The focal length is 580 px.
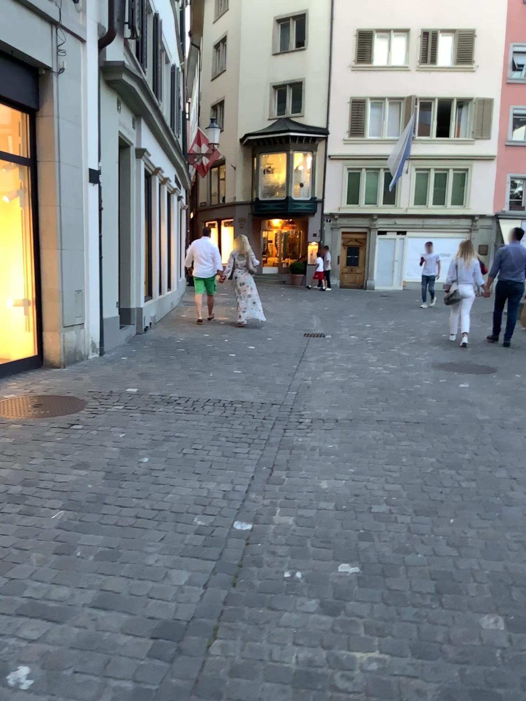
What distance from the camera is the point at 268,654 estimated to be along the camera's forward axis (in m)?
1.95

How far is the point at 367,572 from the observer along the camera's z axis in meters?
2.44

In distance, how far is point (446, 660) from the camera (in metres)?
1.92

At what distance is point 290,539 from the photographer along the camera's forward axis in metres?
2.76

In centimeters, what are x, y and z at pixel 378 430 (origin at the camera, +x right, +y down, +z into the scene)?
(89, 66, 442)

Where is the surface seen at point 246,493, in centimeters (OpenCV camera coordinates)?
(-9, 85, 329)

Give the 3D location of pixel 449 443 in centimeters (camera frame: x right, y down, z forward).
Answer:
(133, 72, 412)

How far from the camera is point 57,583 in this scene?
233cm

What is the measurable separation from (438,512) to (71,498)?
1943 mm

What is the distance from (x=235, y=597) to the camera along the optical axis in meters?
2.29

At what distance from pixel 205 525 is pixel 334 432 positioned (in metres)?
1.70

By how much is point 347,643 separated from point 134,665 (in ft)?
2.37

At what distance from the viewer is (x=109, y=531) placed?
276cm

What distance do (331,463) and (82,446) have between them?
167 cm

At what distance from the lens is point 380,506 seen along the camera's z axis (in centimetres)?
310

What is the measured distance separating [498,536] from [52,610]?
2.00m

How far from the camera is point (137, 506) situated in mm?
3041
